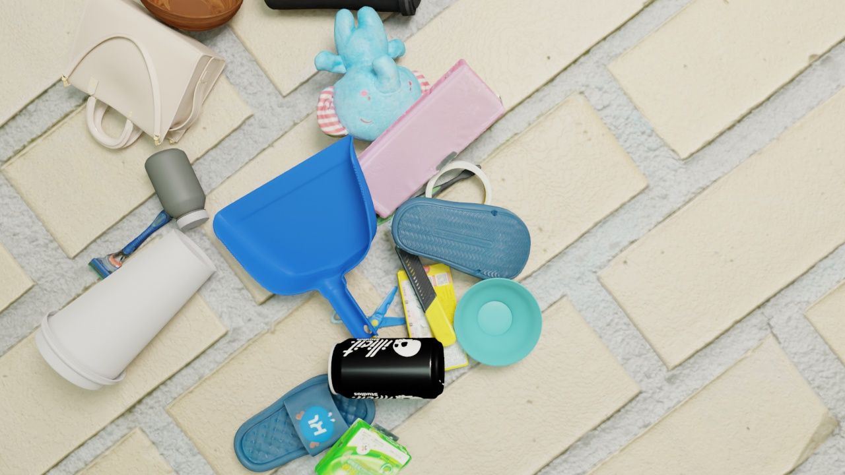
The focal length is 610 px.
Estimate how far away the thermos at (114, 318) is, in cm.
83.7
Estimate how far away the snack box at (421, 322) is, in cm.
86.5
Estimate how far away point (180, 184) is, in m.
0.831
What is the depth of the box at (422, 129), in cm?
81.7
